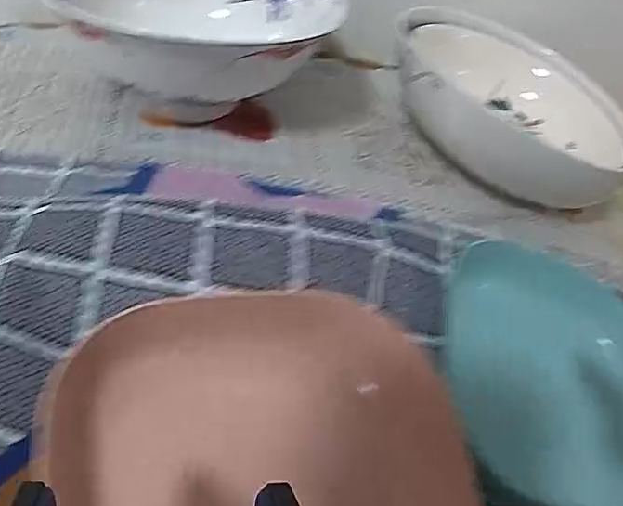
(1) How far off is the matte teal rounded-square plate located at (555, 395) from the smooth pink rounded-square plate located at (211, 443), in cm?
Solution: Approximately 18.1 centimeters.
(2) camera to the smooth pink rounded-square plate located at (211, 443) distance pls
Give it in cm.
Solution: 19.1 centimeters from the camera.
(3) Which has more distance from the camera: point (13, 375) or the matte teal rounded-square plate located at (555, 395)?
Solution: I think the matte teal rounded-square plate located at (555, 395).
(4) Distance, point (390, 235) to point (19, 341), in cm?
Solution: Around 18.0 centimeters, point to point.
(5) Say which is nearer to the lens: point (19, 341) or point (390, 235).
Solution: point (19, 341)
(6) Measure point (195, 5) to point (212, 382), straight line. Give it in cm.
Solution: 29.5 centimeters
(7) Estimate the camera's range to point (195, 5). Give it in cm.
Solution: 38.3 centimeters from the camera.
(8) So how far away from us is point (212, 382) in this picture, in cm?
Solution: I'd estimate 20.1 centimeters.
